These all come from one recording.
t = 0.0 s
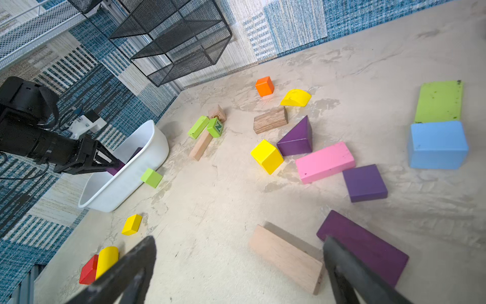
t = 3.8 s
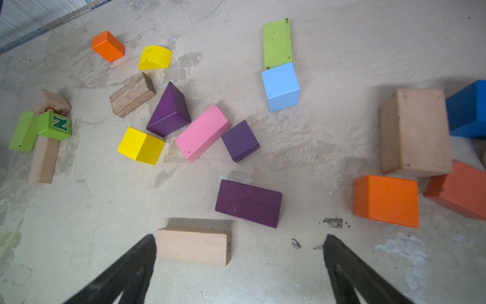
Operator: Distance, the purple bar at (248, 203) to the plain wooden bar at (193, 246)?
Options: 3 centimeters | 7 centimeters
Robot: 7 centimeters
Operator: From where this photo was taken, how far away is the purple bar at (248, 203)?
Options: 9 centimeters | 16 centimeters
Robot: 16 centimeters
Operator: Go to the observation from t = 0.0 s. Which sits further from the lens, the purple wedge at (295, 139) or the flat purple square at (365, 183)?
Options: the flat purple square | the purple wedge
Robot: the purple wedge
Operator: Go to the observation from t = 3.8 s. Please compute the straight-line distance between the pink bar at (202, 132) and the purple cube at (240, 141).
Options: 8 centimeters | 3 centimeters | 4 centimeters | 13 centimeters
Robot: 4 centimeters
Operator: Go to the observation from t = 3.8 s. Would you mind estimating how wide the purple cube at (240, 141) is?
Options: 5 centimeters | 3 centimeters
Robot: 3 centimeters
